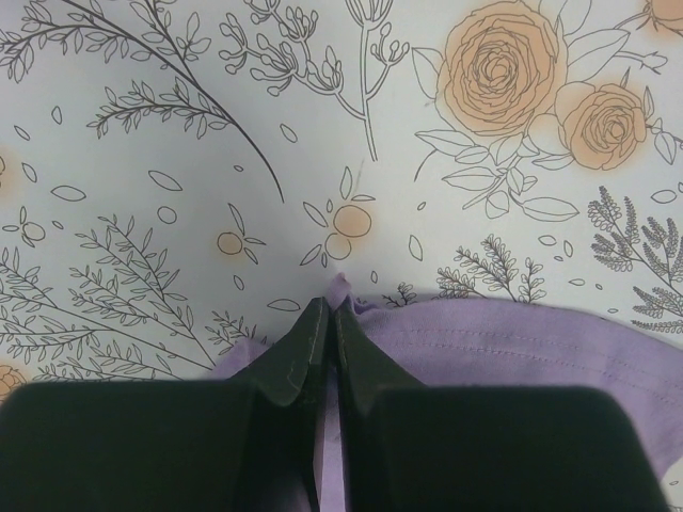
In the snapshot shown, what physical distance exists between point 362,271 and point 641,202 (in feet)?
0.329

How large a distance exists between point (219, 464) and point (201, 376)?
0.459ft

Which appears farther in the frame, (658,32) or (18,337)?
(18,337)

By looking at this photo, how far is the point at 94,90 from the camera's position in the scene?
12.5 cm

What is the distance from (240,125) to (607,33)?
0.116 m

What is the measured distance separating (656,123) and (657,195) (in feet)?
0.081

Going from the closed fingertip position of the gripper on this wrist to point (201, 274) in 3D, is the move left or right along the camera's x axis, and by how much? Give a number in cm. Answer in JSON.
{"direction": "left", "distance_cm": 4.5}

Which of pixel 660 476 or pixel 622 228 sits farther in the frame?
pixel 660 476

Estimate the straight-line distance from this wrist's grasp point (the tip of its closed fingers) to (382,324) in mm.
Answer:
20

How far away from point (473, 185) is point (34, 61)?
14.0 cm

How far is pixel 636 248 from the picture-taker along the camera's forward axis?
0.149m

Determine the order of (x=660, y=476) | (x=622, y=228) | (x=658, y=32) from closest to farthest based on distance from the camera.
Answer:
(x=658, y=32), (x=622, y=228), (x=660, y=476)

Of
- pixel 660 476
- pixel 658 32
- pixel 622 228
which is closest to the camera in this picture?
pixel 658 32

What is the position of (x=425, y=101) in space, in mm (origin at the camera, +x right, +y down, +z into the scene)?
(29, -49, 130)

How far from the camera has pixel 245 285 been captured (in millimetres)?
148

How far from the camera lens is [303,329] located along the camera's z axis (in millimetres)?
111

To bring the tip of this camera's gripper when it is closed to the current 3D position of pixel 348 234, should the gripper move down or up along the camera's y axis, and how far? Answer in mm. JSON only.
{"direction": "up", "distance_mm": 27}

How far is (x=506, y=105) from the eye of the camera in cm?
13.2

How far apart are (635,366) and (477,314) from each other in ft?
0.232

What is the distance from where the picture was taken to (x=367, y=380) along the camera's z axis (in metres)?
0.078

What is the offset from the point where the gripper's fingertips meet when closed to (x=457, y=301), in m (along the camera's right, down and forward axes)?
(0.046, -0.003, 0.002)

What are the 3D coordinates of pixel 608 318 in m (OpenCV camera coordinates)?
(0.105, 0.022, 0.158)

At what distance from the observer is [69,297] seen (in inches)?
5.77

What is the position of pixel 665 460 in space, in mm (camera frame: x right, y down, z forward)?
(144, 87, 179)

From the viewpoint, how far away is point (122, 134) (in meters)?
0.130

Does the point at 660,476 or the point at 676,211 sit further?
the point at 660,476

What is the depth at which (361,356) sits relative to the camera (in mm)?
91
